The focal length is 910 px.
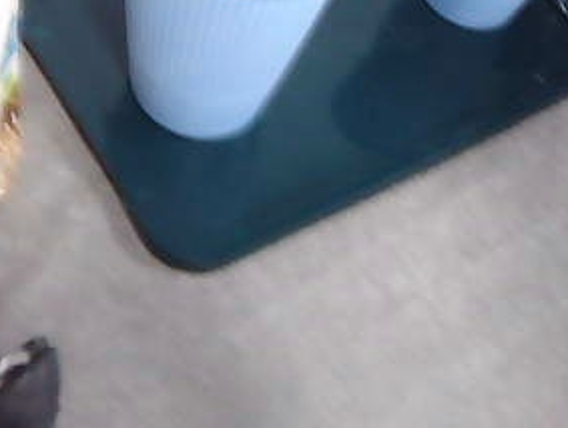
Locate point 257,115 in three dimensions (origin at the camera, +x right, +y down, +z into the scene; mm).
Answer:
(-11, -43, 399)

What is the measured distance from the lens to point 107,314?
1.137 feet

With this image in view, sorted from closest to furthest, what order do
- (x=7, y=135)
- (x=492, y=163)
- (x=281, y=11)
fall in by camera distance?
1. (x=281, y=11)
2. (x=7, y=135)
3. (x=492, y=163)

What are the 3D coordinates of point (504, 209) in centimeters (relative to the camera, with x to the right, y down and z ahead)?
(10.1, -0.1, 41.0)

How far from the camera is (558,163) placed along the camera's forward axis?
0.431 m

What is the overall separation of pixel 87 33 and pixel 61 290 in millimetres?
117

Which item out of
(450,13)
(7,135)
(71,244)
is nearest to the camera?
(7,135)

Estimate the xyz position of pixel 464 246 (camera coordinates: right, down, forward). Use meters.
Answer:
(0.079, 0.014, 0.396)

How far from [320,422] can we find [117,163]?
0.128 metres

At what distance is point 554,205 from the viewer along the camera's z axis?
1.371ft

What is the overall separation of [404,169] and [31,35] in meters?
0.169

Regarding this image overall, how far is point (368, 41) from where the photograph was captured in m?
0.437

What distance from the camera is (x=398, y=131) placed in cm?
41.3

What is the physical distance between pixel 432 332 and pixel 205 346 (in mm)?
92

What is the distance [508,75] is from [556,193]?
0.068 meters

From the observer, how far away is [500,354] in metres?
0.374

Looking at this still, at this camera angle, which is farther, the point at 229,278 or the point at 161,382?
the point at 229,278

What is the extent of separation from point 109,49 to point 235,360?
14.6cm

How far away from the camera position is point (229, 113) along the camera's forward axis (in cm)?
37.1

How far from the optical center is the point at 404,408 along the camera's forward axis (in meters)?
0.354

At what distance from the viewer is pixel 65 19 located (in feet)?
1.311

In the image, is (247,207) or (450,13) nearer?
(247,207)

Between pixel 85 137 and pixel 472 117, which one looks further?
pixel 472 117
